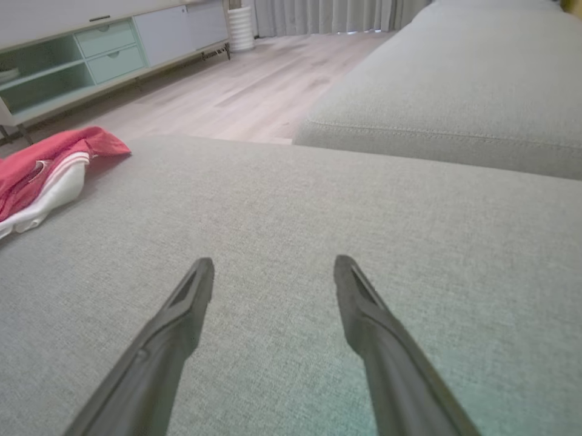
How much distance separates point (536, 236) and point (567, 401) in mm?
105

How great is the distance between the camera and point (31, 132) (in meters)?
1.82

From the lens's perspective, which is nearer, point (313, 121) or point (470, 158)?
point (470, 158)

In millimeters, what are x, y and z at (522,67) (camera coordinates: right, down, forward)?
(379, -246, 519)

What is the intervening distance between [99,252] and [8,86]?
200.5 cm

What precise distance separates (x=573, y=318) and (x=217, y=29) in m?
3.21

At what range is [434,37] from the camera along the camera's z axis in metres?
0.78

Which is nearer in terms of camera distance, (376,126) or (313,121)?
(376,126)

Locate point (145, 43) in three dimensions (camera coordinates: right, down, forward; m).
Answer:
(-1.030, -1.238, 2.122)

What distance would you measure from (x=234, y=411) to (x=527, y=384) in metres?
0.12

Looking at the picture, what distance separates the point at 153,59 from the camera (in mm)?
2207

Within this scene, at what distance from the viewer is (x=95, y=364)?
0.15m

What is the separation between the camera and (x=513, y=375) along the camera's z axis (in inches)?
4.84

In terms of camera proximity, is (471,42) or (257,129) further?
(257,129)

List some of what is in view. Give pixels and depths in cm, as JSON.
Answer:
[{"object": "low cabinet", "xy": [86, 60], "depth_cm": 180.2}]

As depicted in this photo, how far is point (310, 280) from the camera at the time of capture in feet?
0.58

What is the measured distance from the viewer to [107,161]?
384 mm

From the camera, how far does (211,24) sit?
2.65 meters
